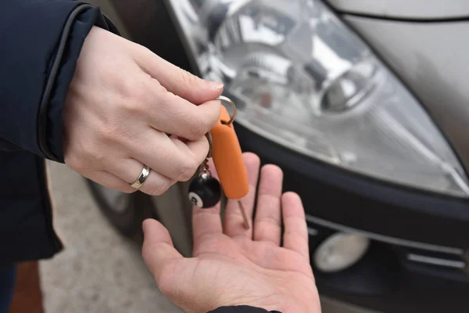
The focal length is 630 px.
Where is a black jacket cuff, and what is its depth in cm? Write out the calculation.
Pixel: (64, 76)
Edges: (44, 154), (86, 4)
Apparent size = √((86 - 44)² + (154 - 4)²) = 156 px
True size ≈ 12.5 cm
Distance = focal length × true size / apparent size = 630 × 12.5 / 156 = 50.5 cm
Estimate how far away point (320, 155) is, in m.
0.75
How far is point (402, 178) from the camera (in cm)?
74.0
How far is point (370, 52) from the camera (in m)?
0.75
